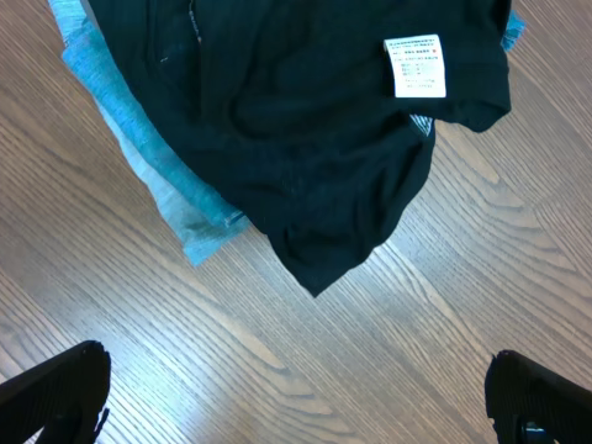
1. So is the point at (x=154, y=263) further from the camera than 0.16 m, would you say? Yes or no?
yes
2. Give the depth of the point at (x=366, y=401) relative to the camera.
40.9 cm
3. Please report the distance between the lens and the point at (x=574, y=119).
39.8 cm
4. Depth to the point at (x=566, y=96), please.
39.5 cm
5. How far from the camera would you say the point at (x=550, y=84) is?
39.3 cm
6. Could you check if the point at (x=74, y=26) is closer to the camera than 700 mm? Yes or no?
yes
